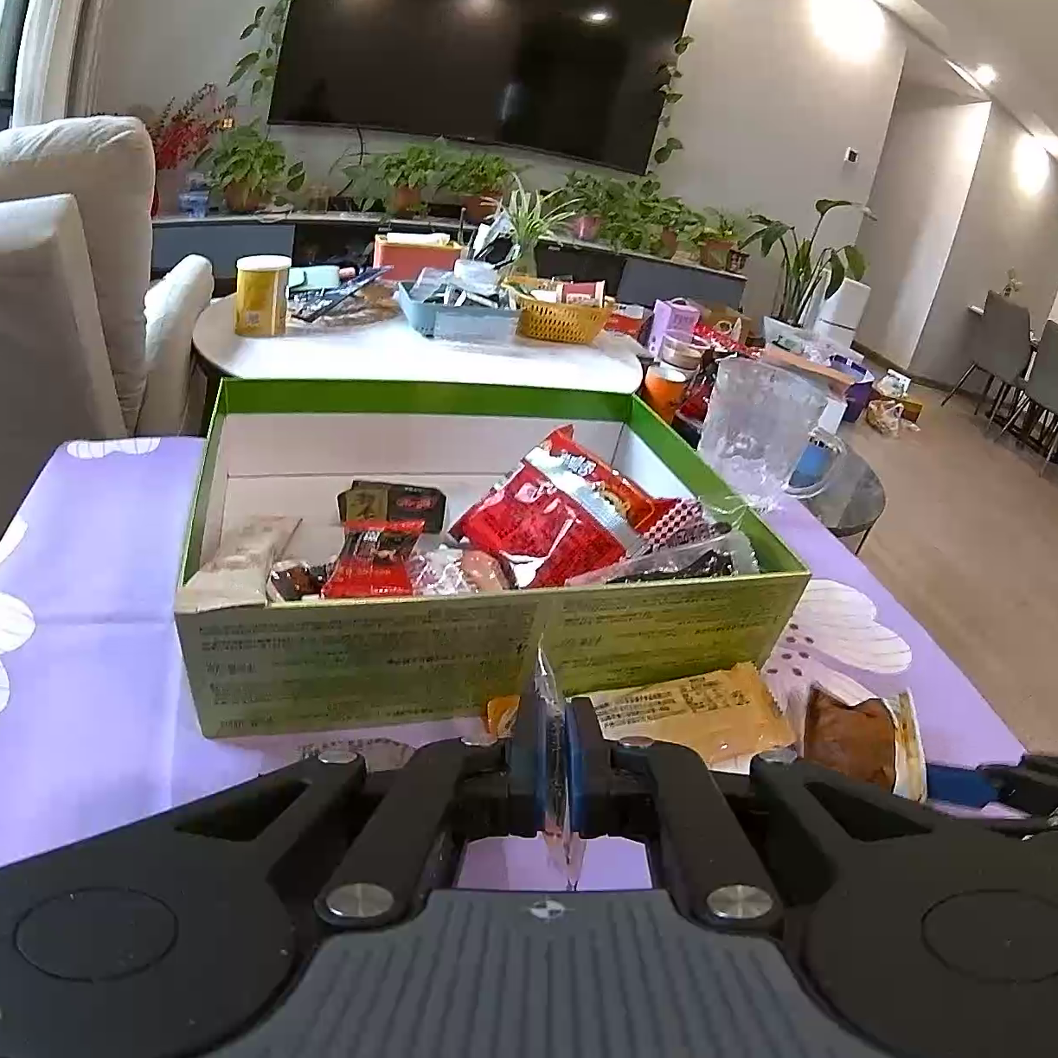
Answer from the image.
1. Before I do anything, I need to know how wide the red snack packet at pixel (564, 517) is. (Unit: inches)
2.8 in
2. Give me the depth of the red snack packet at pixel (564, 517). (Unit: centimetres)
31.2 cm
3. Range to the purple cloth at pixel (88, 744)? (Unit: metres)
0.207 m
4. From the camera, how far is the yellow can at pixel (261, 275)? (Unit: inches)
32.6 in
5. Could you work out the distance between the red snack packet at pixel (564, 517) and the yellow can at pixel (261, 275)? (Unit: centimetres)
78.5 cm
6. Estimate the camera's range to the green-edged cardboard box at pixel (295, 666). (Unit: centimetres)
22.2 cm
